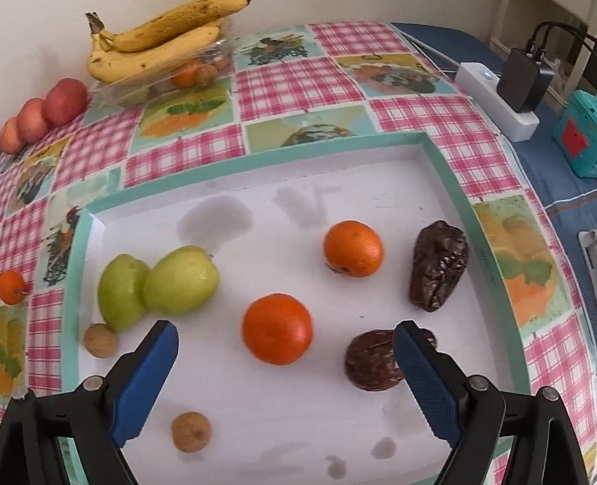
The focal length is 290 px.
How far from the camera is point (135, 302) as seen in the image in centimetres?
15.7

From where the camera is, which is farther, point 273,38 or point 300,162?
point 273,38

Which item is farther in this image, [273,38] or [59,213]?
[273,38]

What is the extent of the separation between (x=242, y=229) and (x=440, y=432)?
17.5 centimetres

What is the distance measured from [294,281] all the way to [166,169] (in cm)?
15.8

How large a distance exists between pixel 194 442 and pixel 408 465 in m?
0.13

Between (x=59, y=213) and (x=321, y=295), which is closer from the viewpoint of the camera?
(x=321, y=295)

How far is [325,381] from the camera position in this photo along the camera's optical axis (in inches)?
6.09

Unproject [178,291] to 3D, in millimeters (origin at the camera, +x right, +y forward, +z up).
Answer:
(-68, 151, -28)

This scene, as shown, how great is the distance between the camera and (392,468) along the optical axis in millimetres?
126

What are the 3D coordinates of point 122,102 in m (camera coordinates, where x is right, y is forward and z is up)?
(-0.218, 0.280, 0.178)

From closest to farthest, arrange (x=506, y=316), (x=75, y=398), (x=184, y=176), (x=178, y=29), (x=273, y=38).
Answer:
(x=75, y=398)
(x=506, y=316)
(x=184, y=176)
(x=178, y=29)
(x=273, y=38)

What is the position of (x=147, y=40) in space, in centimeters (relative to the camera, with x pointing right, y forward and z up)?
(-18.1, 25.0, 24.9)

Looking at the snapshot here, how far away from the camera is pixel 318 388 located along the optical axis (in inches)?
6.02

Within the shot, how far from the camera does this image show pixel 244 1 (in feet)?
0.82

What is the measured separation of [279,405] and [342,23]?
1.635 ft

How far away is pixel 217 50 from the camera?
25.4 centimetres

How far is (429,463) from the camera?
0.12m

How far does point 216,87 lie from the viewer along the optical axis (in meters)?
0.29

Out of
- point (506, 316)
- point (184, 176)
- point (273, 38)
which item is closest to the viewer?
point (506, 316)

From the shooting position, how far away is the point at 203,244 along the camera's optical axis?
200 mm

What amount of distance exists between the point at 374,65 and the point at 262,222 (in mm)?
253

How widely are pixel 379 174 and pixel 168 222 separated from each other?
0.564ft
